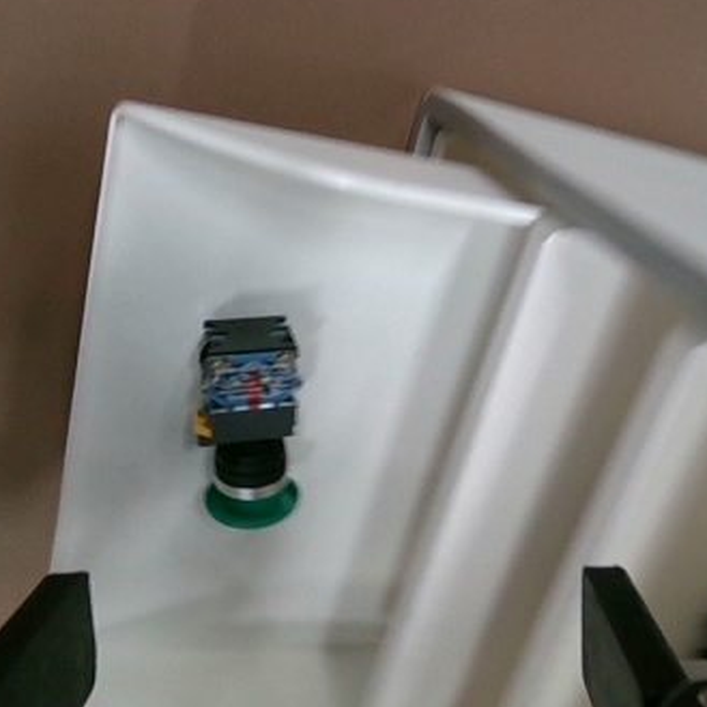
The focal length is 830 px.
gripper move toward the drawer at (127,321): 8 centimeters left, 3 centimeters up, 15 centimeters forward
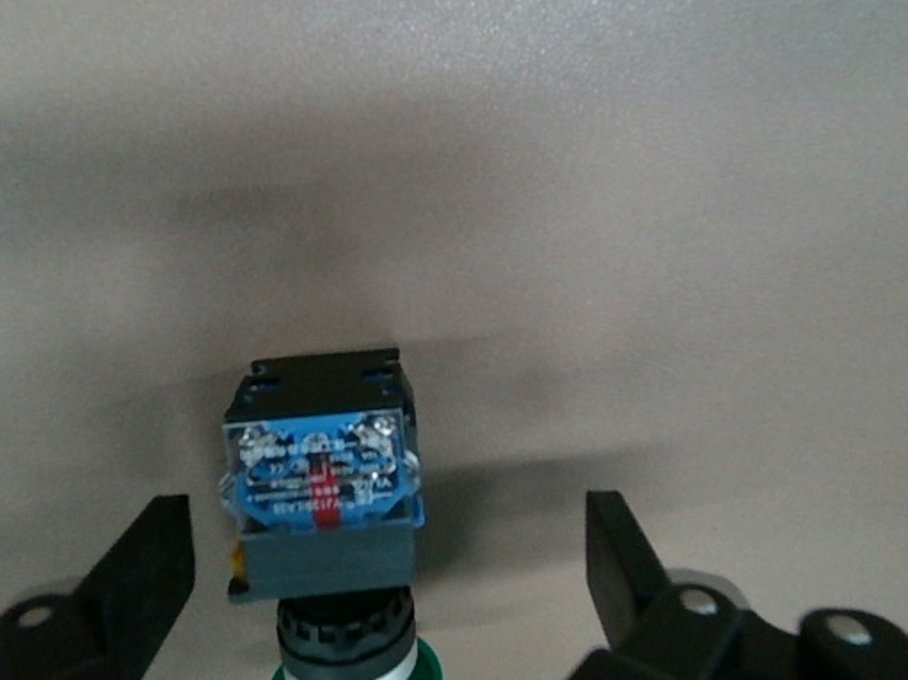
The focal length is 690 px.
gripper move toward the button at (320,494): 1 centimeter left, 2 centimeters up, 4 centimeters back
